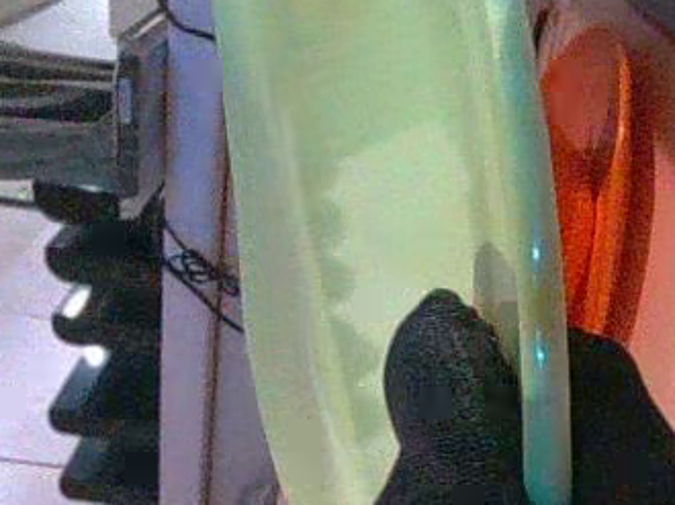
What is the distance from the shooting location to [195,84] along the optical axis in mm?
537

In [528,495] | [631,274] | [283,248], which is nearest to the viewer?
[528,495]

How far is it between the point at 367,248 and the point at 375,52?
4.1 cm

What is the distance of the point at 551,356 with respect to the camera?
0.213 ft

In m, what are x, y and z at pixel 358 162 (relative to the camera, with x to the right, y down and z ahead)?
(0.005, -0.019, 0.182)

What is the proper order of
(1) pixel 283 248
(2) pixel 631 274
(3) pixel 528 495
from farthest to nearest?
(2) pixel 631 274 > (1) pixel 283 248 > (3) pixel 528 495

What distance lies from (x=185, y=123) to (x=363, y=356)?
0.39m

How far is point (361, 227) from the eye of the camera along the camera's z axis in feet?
0.60

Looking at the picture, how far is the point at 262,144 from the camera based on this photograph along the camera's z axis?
0.22 metres

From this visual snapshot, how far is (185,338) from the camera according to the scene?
62.8cm

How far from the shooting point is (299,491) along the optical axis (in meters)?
0.23

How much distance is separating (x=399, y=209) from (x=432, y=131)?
0.02 meters

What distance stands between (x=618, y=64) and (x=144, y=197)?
321 millimetres

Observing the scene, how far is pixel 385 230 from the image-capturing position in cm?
17.5

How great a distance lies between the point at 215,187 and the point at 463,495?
51.6 centimetres

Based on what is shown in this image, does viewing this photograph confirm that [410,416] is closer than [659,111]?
Yes

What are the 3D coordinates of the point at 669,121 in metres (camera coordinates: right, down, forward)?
(0.117, -0.046, 0.282)

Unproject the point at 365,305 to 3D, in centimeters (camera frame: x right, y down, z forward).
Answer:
(0.6, 1.2, 18.4)

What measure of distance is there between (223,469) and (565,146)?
47.4 cm

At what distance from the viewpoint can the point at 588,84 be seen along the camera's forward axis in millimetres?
358

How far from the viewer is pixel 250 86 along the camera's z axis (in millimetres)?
217

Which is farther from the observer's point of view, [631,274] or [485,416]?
[631,274]

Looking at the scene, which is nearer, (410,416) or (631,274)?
(410,416)
